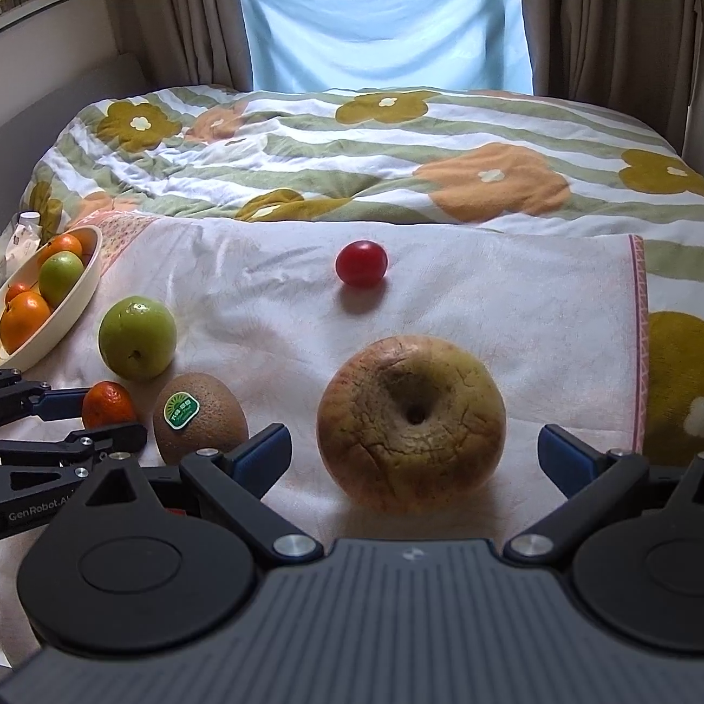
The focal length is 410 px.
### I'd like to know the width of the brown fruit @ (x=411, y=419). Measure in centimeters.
6.7 cm

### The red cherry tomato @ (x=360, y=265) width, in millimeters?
34 mm

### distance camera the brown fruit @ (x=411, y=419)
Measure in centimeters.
13.7 cm

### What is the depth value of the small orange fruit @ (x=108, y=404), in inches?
7.0 in

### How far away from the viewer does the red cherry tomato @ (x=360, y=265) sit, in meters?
0.247 m

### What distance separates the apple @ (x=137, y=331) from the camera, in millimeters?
197 mm

